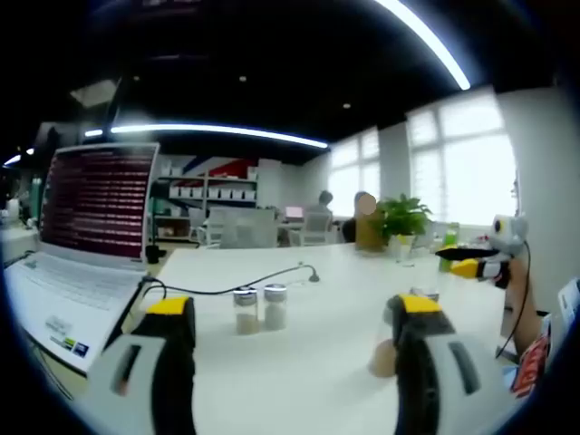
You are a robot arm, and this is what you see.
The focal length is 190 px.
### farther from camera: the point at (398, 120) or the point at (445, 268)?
the point at (398, 120)

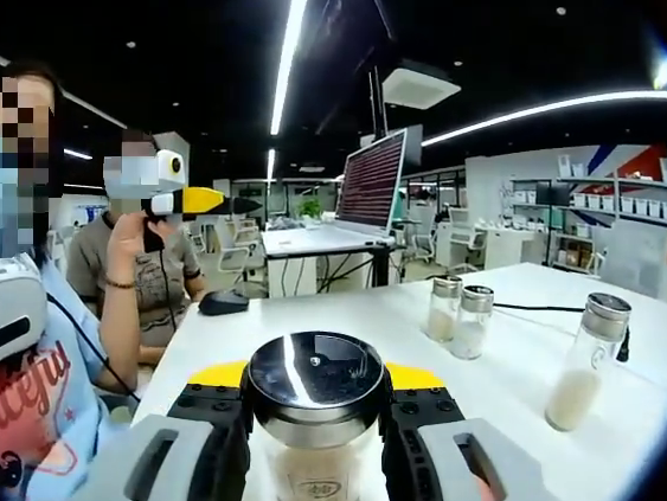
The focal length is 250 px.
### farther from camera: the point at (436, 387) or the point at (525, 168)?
the point at (525, 168)

